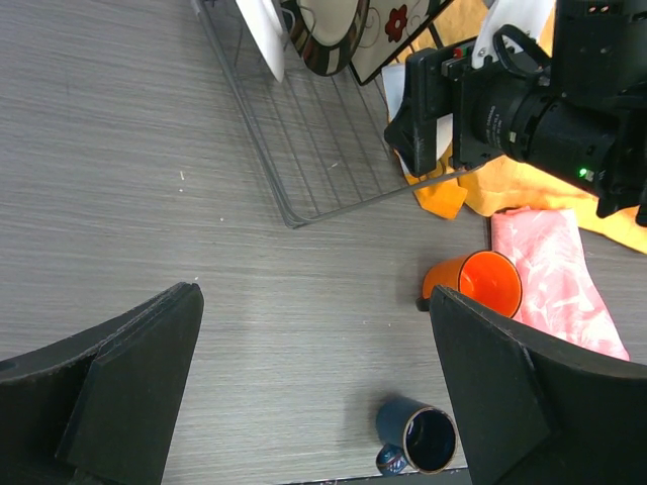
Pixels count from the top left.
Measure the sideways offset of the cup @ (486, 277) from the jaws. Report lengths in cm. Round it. right: 21 centimetres
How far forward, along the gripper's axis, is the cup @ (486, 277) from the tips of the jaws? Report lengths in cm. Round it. 21 centimetres
